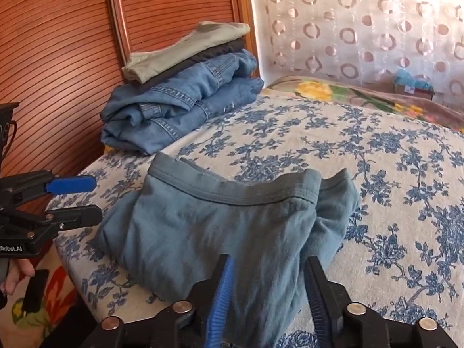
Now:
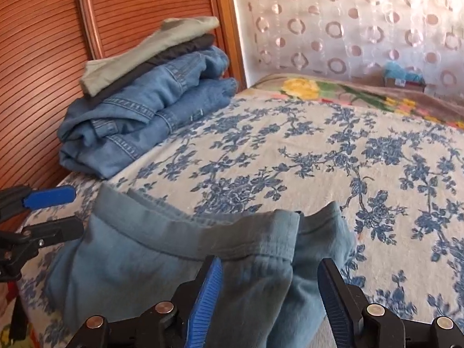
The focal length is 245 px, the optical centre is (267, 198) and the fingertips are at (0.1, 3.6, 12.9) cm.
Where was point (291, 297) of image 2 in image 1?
[315, 228]
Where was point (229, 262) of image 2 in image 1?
[271, 204]
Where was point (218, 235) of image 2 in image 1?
[261, 189]
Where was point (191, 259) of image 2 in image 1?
[239, 205]
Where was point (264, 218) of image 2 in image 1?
[297, 174]
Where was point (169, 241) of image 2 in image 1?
[221, 194]
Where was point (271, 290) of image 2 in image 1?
[303, 220]
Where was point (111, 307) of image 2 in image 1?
[170, 243]
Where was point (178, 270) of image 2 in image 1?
[228, 214]
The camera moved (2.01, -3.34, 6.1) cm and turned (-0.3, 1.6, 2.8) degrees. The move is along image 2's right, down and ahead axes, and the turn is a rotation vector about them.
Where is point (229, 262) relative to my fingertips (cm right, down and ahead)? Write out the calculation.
Same point in image 1: (271, 204)
Lens distortion: small
With the camera's turn undone = (271, 204) rotated by (0.3, -1.6, -2.8) degrees = (264, 203)
Parallax in y = 203 - 262 = -59 px
Pixels from centre = 203 - 198 = 5 px
Depth = (focal length * move down - pixels from centre * move ahead) / parallax = (245 * (-3.34) - 5 * 6.1) / (-59) = (-818.3 - 30.5) / (-59) = -848.8 / (-59) = 14.4 cm
Right of the camera ≈ -2.3 cm
Down from the camera ≈ 3.9 cm
From the fingertips = (right, down, depth) - fingertips = (-2.3, 3.9, 14.4) - (0.1, 3.6, 12.9) = (-2.4, 0.3, 1.5) cm
Between the fingers? maybe
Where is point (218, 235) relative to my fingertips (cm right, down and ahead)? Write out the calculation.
Same point in image 1: (261, 189)
Lens distortion: small
With the camera's turn undone = (261, 189) rotated by (0.3, -1.6, -2.8) degrees = (254, 188)
Parallax in y = 188 - 235 = -47 px
Pixels from centre = 188 - 198 = -10 px
Depth = (focal length * move down - pixels from centre * move ahead) / parallax = (245 * (-3.34) - (-10) * 6.1) / (-47) = (-818.3 - (-61)) / (-47) = -757.3 / (-47) = 16.1 cm
Right of the camera = (x - centre x) * depth / focal length = (218 - 267) * 16.1 / 245 = -3.2 cm
Down from the camera = (y - centre y) * depth / focal length = (235 - 198) * 16.1 / 245 = 2.4 cm
From the fingertips = (right, down, depth) - fingertips = (-3.2, 2.4, 16.1) - (0.1, 3.6, 12.9) = (-3.3, -1.2, 3.2) cm
Between the fingers? no
